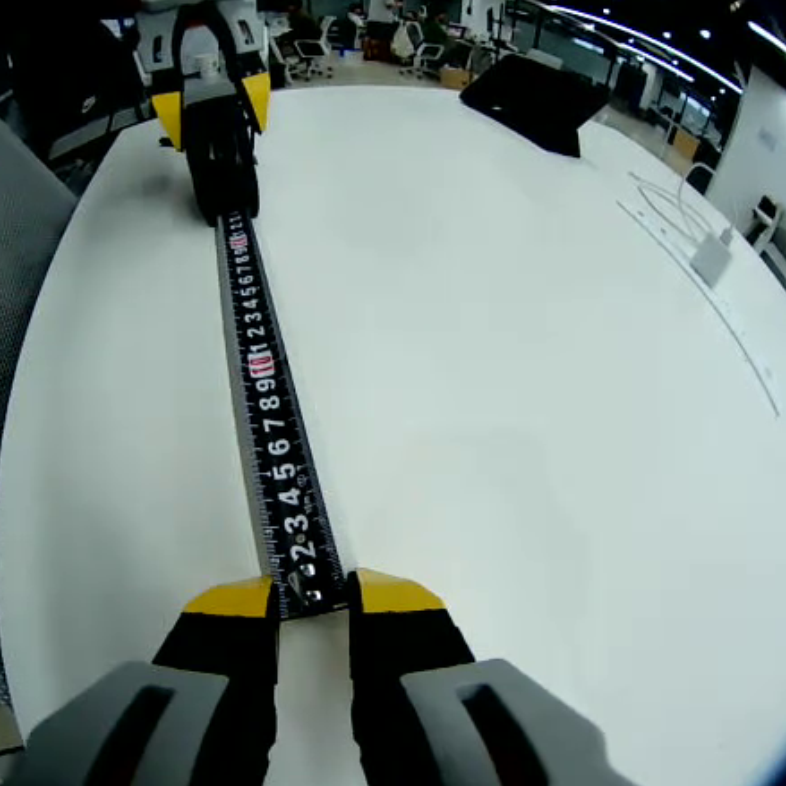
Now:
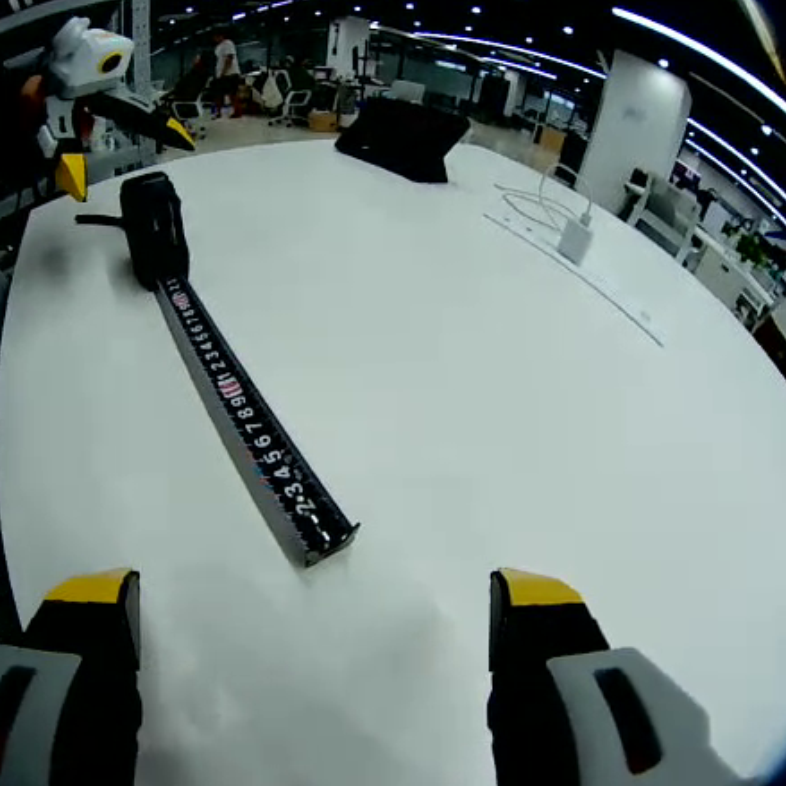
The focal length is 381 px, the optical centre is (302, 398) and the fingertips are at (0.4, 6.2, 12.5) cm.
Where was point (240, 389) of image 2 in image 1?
[273, 369]
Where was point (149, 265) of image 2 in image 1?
[211, 198]
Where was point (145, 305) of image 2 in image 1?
[202, 244]
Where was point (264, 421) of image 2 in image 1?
[288, 420]
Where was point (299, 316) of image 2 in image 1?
[379, 281]
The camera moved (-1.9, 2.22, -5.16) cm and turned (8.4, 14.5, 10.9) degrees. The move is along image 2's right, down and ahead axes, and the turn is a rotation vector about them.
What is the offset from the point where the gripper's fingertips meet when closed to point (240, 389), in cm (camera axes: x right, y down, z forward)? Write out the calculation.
In image 1: (273, 369)
Lens distortion: small
Without the rotation = (273, 369) rotated by (-8.4, -14.5, -10.9) degrees = (172, 441)
Parallax in x = 172 - 240 = -68 px
Pixels from centre = 172 - 302 = -130 px
Depth = (focal length × move right - pixels from centre × move ahead) / parallax = (381 × (-1.9) - (-130) × (-5.16)) / (-68) = (-723.9 - 670.8) / (-68) = -1394.7 / (-68) = 20.5 cm
Right of the camera = (x - centre x) × depth / focal length = (240 - 302) × 20.5 / 381 = -3.3 cm
Down from the camera = (y - centre y) × depth / focal length = (389 - 398) × 20.5 / 381 = -0.5 cm
From the fingertips = (right, down, depth) - fingertips = (-3.3, -0.5, 20.5) - (0.4, 6.2, 12.5) = (-3.7, -6.7, 8.0) cm
Between the fingers? no
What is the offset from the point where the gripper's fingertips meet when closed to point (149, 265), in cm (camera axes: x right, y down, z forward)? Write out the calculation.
In image 1: (211, 198)
Lens distortion: large, but it has little effect on this depth
Without the rotation = (211, 198) rotated by (-8.4, -14.5, -10.9) degrees = (76, 278)
Parallax in x = 76 - 149 = -73 px
Pixels from centre = 76 - 302 = -226 px
Depth = (focal length × move right - pixels from centre × move ahead) / parallax = (381 × (-1.9) - (-226) × (-5.16)) / (-73) = (-723.9 - 1166.16) / (-73) = -1890.06 / (-73) = 25.9 cm
Right of the camera ≈ -11.5 cm
Down from the camera ≈ -10.1 cm
From the fingertips = (right, down, depth) - fingertips = (-11.5, -10.1, 25.9) - (0.4, 6.2, 12.5) = (-11.9, -16.3, 13.4) cm
Between the fingers? no
